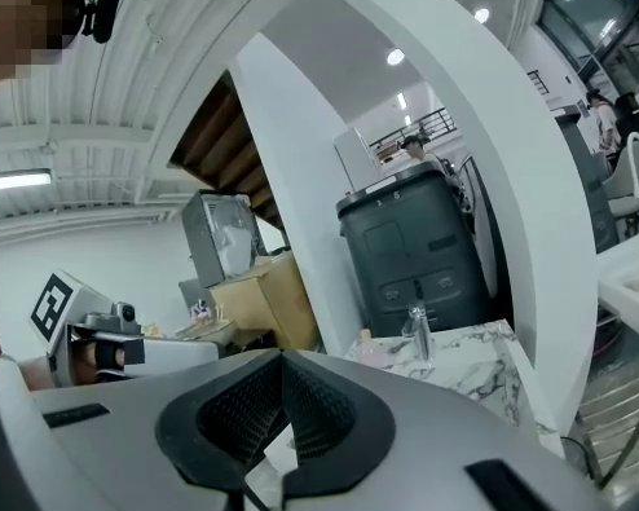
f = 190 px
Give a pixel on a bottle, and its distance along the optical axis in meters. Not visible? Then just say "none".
(366, 343), 0.62 m
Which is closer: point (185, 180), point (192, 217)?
Point (192, 217) sits closer.
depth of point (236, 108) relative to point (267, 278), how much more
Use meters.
0.64 m behind.
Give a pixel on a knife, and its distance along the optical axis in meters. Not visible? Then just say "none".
none
